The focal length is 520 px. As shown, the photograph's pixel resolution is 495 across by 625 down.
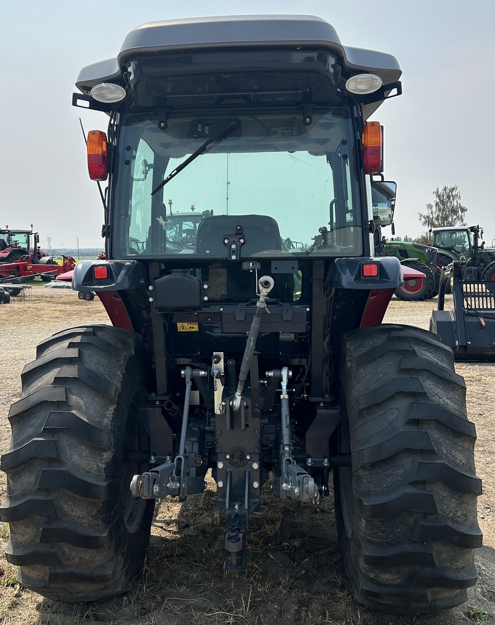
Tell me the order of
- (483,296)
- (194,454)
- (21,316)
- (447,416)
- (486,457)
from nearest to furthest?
1. (447,416)
2. (194,454)
3. (486,457)
4. (483,296)
5. (21,316)

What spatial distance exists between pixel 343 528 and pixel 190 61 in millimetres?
2463

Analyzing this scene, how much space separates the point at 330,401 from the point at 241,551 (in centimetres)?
90

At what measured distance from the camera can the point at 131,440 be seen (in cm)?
284

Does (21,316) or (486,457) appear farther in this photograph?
(21,316)

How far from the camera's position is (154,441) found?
9.52 ft

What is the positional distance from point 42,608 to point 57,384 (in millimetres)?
1158

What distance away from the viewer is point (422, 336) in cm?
262

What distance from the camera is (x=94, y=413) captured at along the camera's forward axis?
2.38 metres

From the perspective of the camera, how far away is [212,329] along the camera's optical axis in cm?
295

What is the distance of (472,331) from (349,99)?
6.22 metres

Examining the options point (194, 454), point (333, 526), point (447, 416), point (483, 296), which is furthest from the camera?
point (483, 296)

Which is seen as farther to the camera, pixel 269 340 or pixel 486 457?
pixel 486 457

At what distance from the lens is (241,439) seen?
2574mm

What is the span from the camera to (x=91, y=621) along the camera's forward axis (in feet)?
8.11

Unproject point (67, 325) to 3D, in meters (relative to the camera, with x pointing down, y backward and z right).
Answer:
(0.33, -13.34, -4.59)

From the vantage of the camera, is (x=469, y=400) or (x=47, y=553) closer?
(x=47, y=553)

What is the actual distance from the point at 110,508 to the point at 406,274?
2.58 metres

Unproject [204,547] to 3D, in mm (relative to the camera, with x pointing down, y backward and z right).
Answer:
(1416, -3152, -262)

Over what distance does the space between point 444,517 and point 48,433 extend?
66.7 inches

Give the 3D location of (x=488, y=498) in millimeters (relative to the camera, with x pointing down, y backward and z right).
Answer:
(1401, -3938, 1819)

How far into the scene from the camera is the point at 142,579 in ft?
9.09

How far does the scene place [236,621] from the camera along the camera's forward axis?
2.47m
